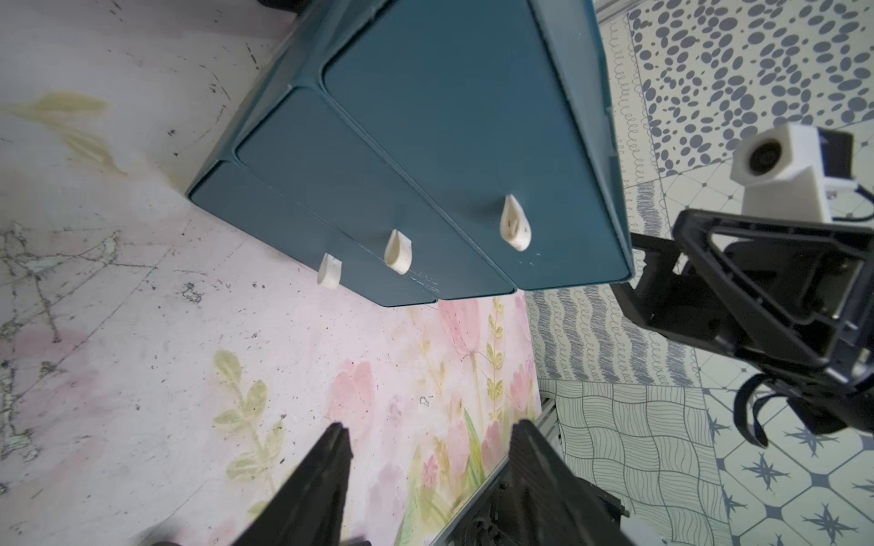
Tool tip up/down in camera frame to the small white handle at (514, 230) = up
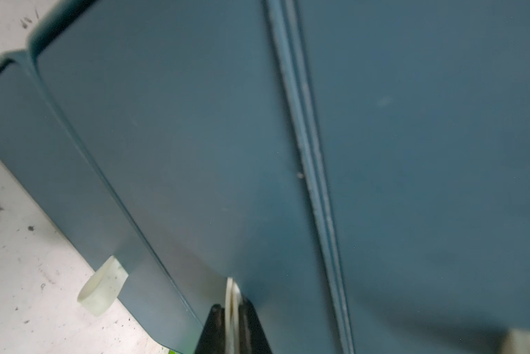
Tool tip up/down in camera frame to the drawer at (179, 134) = up
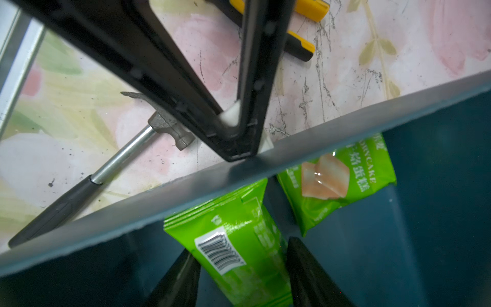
Tool tip up/down in camera frame to the green packet at (234, 247) = up
